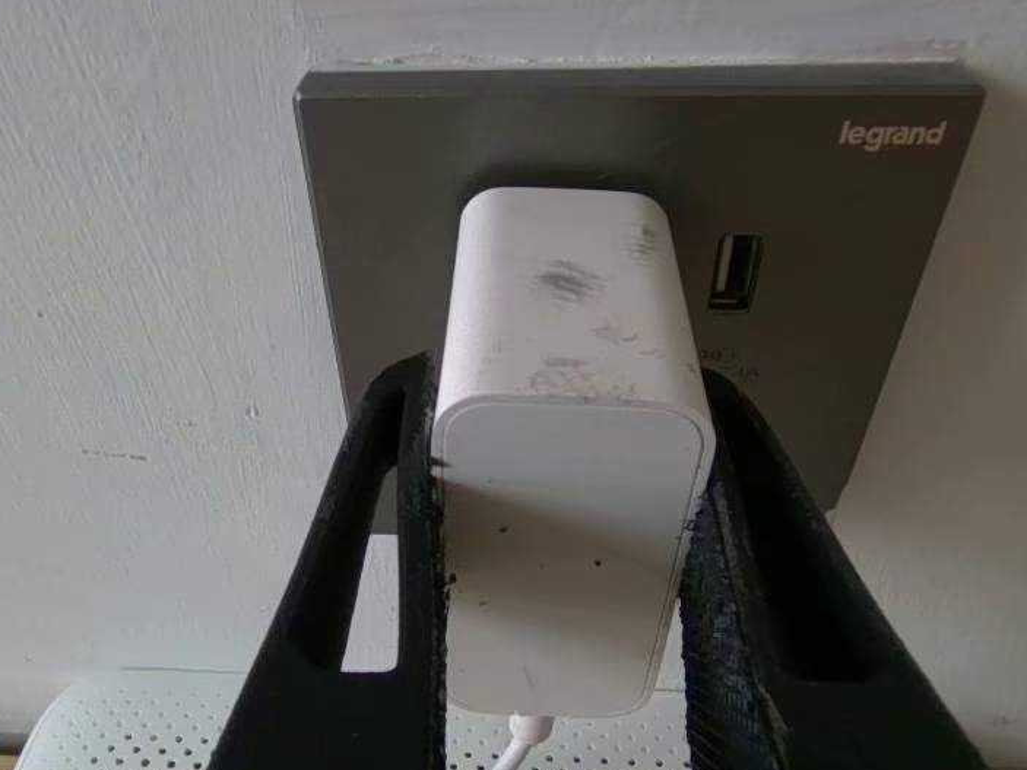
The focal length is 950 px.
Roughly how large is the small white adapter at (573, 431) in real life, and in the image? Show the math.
Real size ≈ 7.3 cm
Opposite edges: (559, 715), (586, 189)
Size in pixels = sqrt((586 - 559)^2 + (715 - 189)^2) = 527 px
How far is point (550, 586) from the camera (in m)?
0.120
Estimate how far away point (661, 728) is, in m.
0.234
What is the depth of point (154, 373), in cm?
17.5
